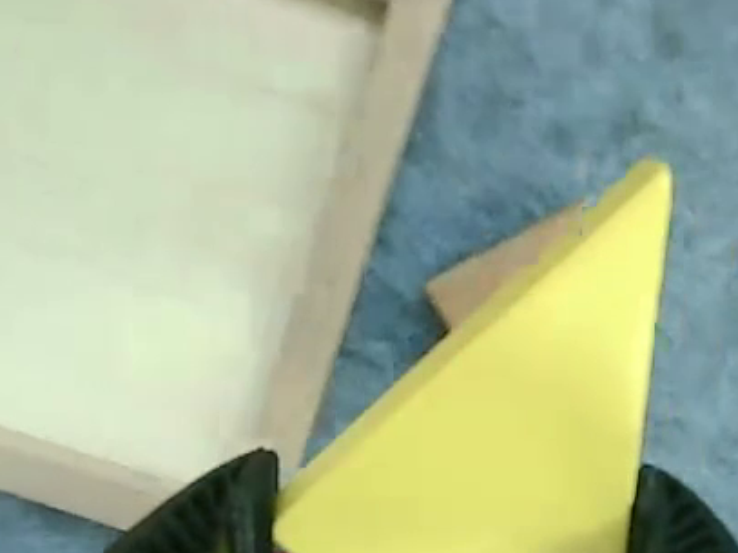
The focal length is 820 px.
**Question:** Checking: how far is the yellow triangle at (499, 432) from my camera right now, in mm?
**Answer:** 113

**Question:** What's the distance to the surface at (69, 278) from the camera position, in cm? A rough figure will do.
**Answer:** 16

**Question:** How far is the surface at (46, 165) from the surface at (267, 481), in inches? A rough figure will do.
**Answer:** 3

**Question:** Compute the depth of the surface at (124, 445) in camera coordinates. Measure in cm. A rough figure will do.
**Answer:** 16

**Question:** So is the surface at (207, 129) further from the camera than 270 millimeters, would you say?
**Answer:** No.

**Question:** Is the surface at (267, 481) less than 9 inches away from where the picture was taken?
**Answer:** Yes.

